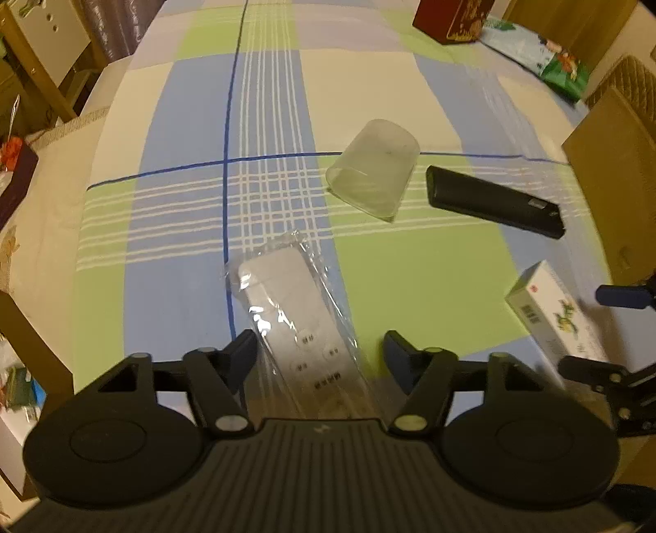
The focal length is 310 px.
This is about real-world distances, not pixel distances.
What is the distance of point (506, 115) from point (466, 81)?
0.067m

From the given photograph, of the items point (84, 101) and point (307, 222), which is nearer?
point (307, 222)

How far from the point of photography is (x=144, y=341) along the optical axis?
0.163 m

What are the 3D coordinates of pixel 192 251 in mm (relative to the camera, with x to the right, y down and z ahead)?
(-85, -7, 189)

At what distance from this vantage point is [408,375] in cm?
11.3

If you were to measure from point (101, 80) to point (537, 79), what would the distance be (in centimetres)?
121.6

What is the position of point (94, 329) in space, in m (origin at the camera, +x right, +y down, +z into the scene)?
(-0.152, 0.045, 0.159)

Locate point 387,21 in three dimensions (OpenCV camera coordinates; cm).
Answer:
(9.9, -36.4, 34.7)

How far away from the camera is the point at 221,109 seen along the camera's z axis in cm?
23.9

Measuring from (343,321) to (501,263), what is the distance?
0.136 meters

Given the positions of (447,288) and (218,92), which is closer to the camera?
(447,288)

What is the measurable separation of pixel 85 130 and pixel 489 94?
2.740 feet

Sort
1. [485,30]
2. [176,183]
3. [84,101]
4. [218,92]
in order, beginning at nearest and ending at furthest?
[176,183]
[218,92]
[485,30]
[84,101]

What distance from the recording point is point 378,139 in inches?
9.58

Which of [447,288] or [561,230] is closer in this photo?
[447,288]

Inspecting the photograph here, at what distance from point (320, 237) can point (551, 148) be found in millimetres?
328

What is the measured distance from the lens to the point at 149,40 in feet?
0.916

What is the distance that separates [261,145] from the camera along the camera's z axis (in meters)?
0.227

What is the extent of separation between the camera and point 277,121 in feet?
0.785

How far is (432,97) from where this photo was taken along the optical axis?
0.917 ft

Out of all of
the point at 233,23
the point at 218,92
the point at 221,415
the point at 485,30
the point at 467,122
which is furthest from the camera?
the point at 485,30

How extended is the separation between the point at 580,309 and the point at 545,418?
0.241 meters

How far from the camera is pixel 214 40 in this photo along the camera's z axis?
11.15 inches
